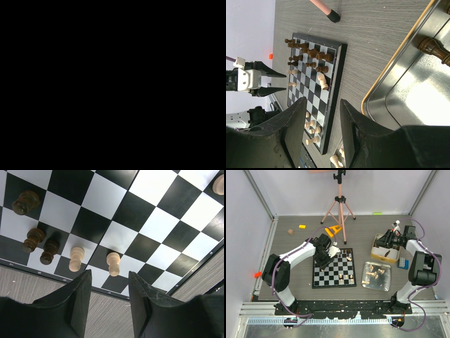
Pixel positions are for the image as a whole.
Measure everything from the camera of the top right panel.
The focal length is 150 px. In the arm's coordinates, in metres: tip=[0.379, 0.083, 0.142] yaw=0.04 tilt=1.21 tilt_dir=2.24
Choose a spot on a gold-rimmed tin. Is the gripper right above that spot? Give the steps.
Gold-rimmed tin: at (386, 69)
Going straight down, the gripper lands at: (396, 95)
Offset right in the picture ≈ 0.020 m (measured parallel to the ground, though from here the point appears left of the landing spot)
Offset up in the picture ≈ 0.034 m
Picture right, in the arm's axes = (cos(yaw), sin(yaw)) = (cos(0.04), sin(0.04)) = (0.999, 0.040)
Picture up, in the arm's axes = (-sin(yaw), cos(yaw)) = (-0.040, 0.999)
Move = offset right × picture right + offset up × picture up = 0.020 × (0.999, 0.040) + 0.034 × (-0.040, 0.999) = (0.019, 0.035) m
Target = tip + move = (0.379, 0.083) + (0.019, 0.035) = (0.398, 0.118) m
Length of the move = √(0.019² + 0.035²) = 0.040 m
Lined up (within 0.02 m)? 0.040 ≥ 0.02, so no
